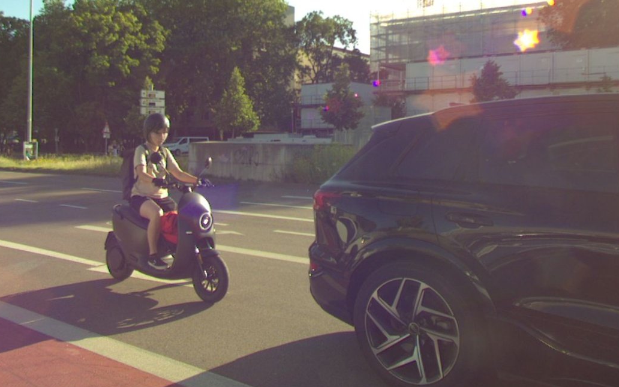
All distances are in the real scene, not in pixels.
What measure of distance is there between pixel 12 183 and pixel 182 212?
618 inches

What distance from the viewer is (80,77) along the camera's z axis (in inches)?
2438

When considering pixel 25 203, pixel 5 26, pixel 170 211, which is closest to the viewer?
pixel 170 211

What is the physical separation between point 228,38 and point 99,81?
22.6m

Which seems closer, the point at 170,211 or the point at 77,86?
the point at 170,211

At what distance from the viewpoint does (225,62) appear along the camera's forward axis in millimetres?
77719

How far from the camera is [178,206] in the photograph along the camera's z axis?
589 centimetres

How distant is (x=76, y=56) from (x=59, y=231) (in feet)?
177

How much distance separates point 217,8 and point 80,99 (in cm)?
2217

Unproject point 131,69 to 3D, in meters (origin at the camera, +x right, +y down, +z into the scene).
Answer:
(-20.51, -13.80, 66.28)

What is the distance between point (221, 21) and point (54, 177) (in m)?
58.5

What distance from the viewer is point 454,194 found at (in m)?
3.25

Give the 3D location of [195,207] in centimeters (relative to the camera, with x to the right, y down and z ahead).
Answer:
(-102, 12, 528)

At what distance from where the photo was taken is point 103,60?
56657 mm

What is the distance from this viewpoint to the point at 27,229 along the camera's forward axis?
31.3 ft

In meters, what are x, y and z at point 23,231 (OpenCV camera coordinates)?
(-4.56, 0.59, 9.30)

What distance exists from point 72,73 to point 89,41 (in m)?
3.76

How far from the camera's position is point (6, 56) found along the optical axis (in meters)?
74.5

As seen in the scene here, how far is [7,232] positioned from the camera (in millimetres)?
9259

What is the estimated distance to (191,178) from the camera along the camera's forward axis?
5.83m

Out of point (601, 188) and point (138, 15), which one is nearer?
point (601, 188)

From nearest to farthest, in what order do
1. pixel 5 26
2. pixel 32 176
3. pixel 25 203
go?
pixel 25 203, pixel 32 176, pixel 5 26

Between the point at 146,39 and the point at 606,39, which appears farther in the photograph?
the point at 146,39
